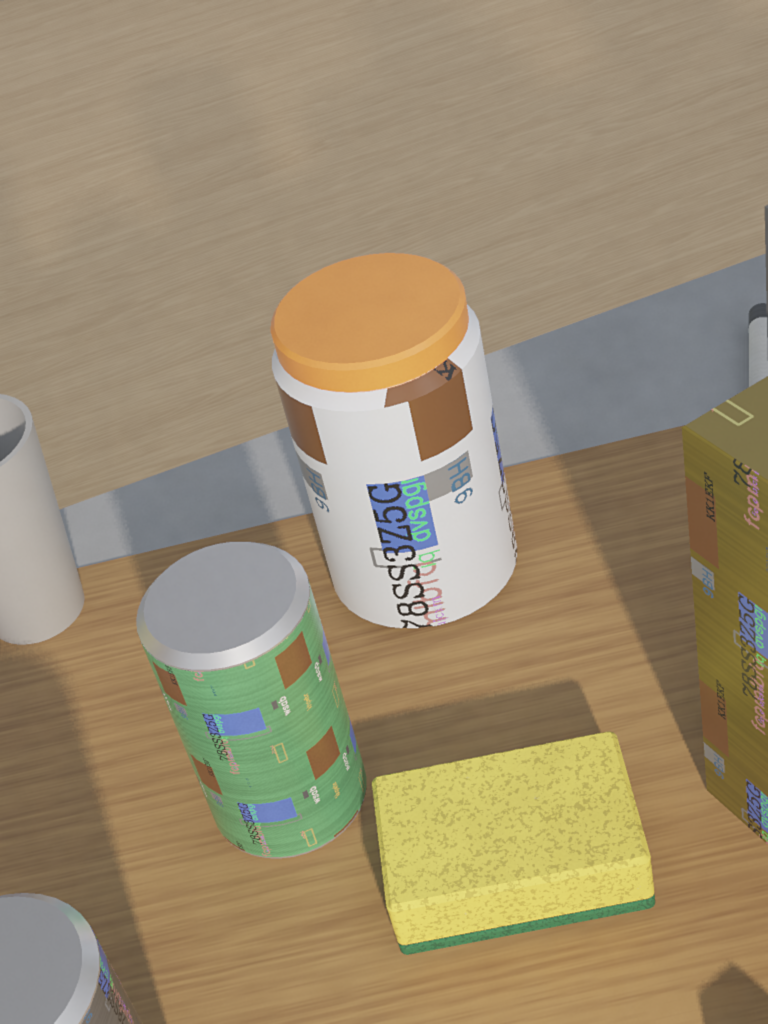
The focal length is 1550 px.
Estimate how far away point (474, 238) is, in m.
2.420
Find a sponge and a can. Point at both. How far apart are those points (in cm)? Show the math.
Sponge: at (511, 843), depth ≈ 57.7 cm
Can: at (255, 697), depth ≈ 56.3 cm
Gap across the image ≈ 11.0 cm
Depth gap = 57.7 - 56.3 = 1.4 cm
Distance = sqrt(gap across the image^2 + depth gap^2) = sqrt(11.0^2 + 1.4^2) = 11.1 cm
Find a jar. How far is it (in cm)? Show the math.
Location: (396, 437)
Edges: (360, 256), (423, 626)
Apparent size = sqrt((423 - 360)^2 + (626 - 256)^2) = 375 px
Actual size ≈ 16.8 cm
Distance from the camera = focal length * actual size / apparent size = 1550 * 16.8 / 375 = 69.4 cm
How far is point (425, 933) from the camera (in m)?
0.577
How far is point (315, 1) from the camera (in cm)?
321.0
